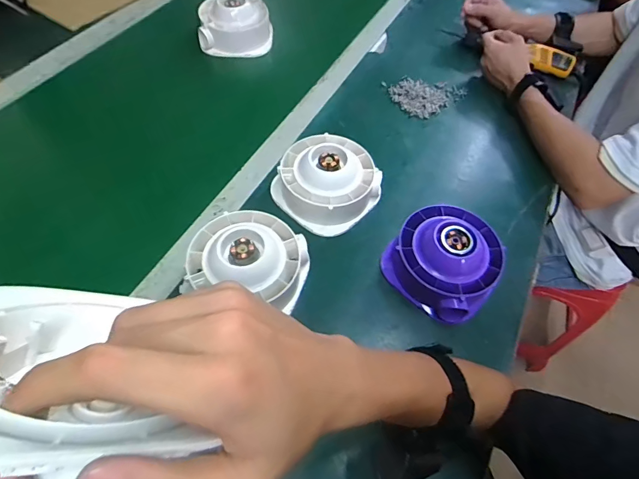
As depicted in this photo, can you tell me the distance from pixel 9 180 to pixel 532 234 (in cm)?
90.8

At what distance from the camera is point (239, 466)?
0.15 metres

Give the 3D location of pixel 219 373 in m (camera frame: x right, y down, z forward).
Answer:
(-0.036, 0.049, 0.141)

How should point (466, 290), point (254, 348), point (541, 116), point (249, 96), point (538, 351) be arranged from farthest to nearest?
point (538, 351) > point (249, 96) > point (541, 116) > point (466, 290) > point (254, 348)

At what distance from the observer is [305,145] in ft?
1.79

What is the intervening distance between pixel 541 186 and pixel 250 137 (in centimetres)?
66.2

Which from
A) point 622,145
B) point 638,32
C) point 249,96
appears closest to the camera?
point 622,145

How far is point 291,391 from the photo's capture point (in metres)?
0.17

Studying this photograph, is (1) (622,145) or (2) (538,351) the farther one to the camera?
(2) (538,351)

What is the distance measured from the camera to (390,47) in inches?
30.14

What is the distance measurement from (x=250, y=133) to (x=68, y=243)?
46.2 cm

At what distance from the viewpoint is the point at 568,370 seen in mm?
1207

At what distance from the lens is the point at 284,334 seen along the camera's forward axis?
0.608 feet

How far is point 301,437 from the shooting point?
17.3 cm

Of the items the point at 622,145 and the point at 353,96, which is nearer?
the point at 622,145

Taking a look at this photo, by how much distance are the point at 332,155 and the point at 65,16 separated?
704mm

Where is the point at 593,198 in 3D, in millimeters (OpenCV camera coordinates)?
(401, -59, 546)

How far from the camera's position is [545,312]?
3.910 ft

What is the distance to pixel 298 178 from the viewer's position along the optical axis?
513mm

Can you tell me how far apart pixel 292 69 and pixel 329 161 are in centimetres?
52.1

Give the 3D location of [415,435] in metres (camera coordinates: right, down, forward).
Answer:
(0.074, 0.150, 0.292)

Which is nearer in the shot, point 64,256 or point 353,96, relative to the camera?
point 353,96

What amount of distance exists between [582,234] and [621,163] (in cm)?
26.2
